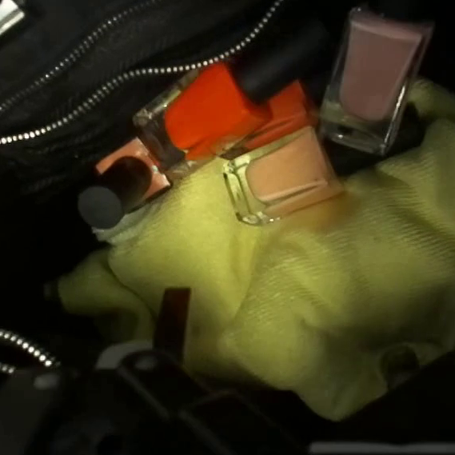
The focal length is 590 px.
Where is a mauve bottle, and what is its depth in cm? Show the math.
Location: (374, 79)
Opposite edges: (353, 148), (391, 18)
Size in pixels = sqrt((391 - 353)**2 + (148 - 18)**2) = 135 px
Real size ~ 4.6 cm
Depth = focal length * real size / size in pixels = 590 * 4.6 / 135 = 20.1 cm
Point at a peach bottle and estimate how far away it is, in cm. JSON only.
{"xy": [291, 170], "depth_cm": 23.5}
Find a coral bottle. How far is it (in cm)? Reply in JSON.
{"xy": [147, 158], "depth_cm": 22.9}
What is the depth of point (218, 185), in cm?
25.2
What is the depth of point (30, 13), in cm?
17.4
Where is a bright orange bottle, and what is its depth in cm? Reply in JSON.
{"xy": [212, 110], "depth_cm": 20.9}
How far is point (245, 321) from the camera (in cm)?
24.0
